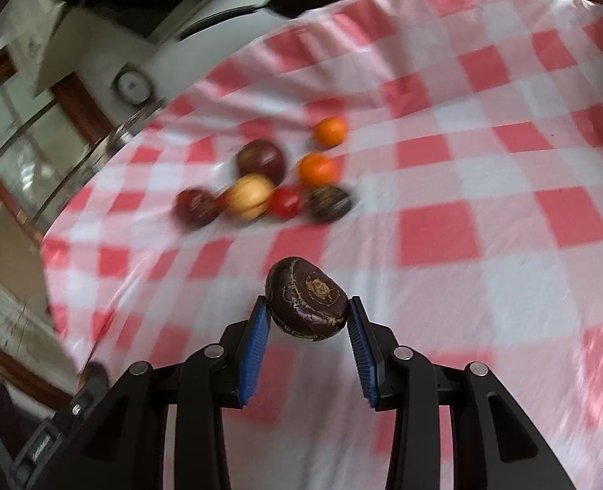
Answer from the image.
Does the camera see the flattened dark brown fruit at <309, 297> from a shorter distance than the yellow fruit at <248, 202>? yes
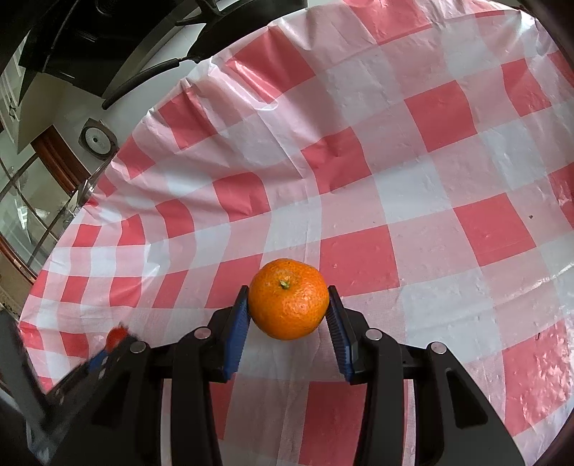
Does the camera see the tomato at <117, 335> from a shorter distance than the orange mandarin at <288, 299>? no
